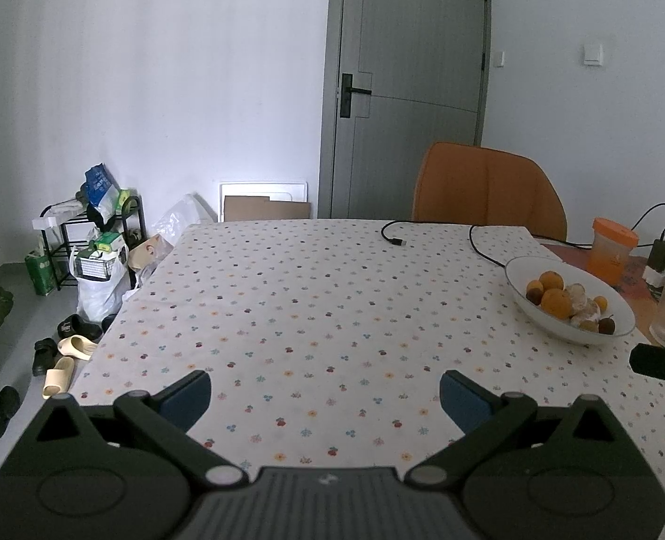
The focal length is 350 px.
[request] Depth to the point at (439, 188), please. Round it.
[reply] approximately 0.8 meters
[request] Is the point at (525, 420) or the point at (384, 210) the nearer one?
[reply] the point at (525, 420)
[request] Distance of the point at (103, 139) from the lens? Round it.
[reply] approximately 1.6 meters
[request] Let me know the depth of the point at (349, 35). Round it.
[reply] approximately 1.5 meters
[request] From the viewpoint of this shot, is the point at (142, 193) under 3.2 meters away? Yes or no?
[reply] yes
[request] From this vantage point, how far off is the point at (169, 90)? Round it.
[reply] approximately 1.5 meters
